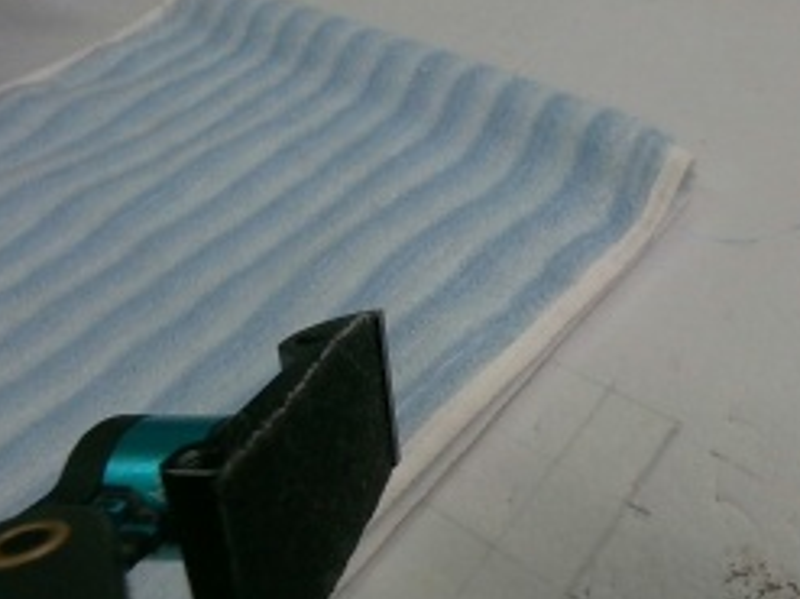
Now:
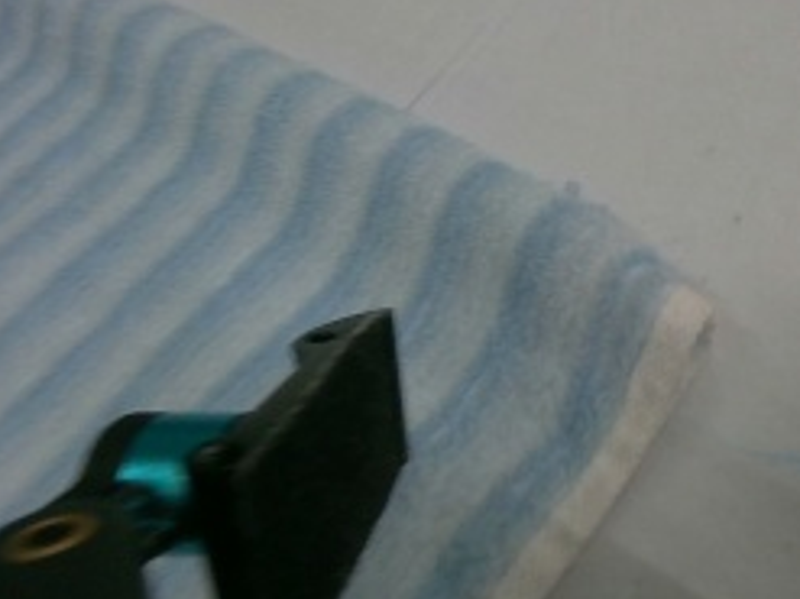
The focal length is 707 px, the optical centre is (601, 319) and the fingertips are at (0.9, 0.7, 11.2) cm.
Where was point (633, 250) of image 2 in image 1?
[653, 127]
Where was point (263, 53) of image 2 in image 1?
[419, 38]
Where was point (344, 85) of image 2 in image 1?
[475, 55]
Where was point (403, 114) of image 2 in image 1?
[515, 68]
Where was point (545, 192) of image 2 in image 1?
[599, 106]
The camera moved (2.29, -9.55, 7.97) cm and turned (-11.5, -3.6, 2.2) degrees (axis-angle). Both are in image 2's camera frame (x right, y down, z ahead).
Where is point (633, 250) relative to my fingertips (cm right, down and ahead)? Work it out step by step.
Same point in image 1: (653, 127)
Lens distortion: small
Without the rotation = (653, 127) rotated by (11.5, 3.6, -2.2) degrees = (693, -41)
Disparity in y = -41 - 250 = -291 px
Pixels from centre = -41 - 319 = -360 px
Depth = (focal length * move down - pixels from centre * move ahead) / disparity = (707 * (-9.55) - (-360) * 7.97) / (-291) = (-6751.85 - (-2869.2)) / (-291) = -3882.65 / (-291) = 13.3 cm
Right of the camera = (x - centre x) * depth / focal length = (633 - 601) * 13.3 / 707 = 0.6 cm
Down from the camera = (y - centre y) * depth / focal length = (250 - 319) * 13.3 / 707 = -1.3 cm
From the fingertips = (right, down, depth) - fingertips = (0.6, -1.3, 13.3) - (0.9, 0.7, 11.2) = (-0.3, -2.0, 2.1) cm
Would closing now pinch that exact spot? no
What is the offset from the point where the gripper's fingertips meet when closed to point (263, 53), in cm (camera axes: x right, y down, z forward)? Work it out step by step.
Same point in image 1: (419, 38)
Lens distortion: small
Without the rotation = (419, 38) rotated by (11.5, 3.6, -2.2) degrees = (434, -130)
Disparity in y = -130 - 53 = -183 px
Pixels from centre = -130 - 319 = -449 px
Depth = (focal length * move down - pixels from centre * move ahead) / disparity = (707 * (-9.55) - (-449) * 7.97) / (-183) = (-6751.85 - (-3578.53)) / (-183) = -3173.32 / (-183) = 17.3 cm
Right of the camera = (x - centre x) * depth / focal length = (263 - 601) * 17.3 / 707 = -8.3 cm
Down from the camera = (y - centre y) * depth / focal length = (53 - 319) * 17.3 / 707 = -6.5 cm
From the fingertips = (right, down, depth) - fingertips = (-8.3, -6.5, 17.3) - (0.9, 0.7, 11.2) = (-9.2, -7.2, 6.1) cm
Would closing now pinch that exact spot? no
